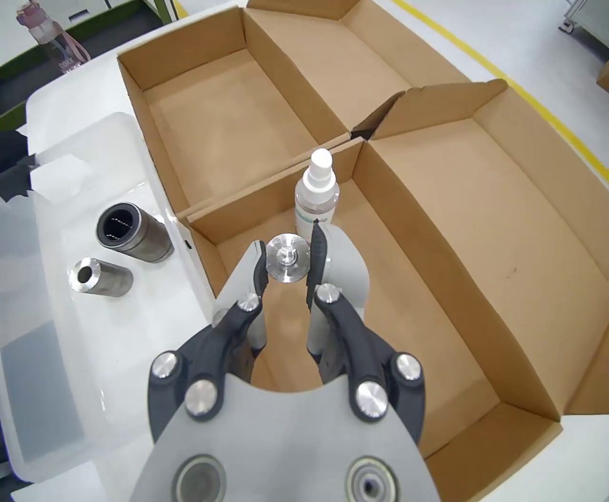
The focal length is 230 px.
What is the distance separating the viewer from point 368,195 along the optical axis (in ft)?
0.956

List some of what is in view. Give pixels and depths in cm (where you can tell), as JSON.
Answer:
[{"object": "smaller sleeve", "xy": [99, 276], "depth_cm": 23.0}, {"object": "dark-bored bushing", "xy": [132, 231], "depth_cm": 22.3}, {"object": "pink water bottle", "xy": [53, 43]}, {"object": "small white spray bottle", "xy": [317, 191], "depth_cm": 17.9}]

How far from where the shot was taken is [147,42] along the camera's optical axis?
1.062ft

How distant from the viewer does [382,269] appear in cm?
27.0

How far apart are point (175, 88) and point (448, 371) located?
564 mm

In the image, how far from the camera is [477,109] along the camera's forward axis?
1.000 ft

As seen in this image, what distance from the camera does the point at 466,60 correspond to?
123.1 centimetres

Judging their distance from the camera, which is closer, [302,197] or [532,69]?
[302,197]

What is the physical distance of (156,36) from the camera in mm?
327

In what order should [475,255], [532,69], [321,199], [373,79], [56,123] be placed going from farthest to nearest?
1. [532,69]
2. [56,123]
3. [373,79]
4. [475,255]
5. [321,199]

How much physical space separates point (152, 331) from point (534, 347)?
0.385 m

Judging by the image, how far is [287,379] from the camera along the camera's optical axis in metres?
0.236

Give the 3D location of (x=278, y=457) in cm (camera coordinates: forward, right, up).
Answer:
(4.7, -0.4, -4.7)

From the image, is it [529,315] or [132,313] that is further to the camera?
[132,313]

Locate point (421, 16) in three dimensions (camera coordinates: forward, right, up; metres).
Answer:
(1.375, 0.820, 1.483)

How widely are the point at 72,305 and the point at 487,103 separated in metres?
0.621

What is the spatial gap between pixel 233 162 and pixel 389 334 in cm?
30.0

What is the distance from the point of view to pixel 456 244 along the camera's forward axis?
210 millimetres
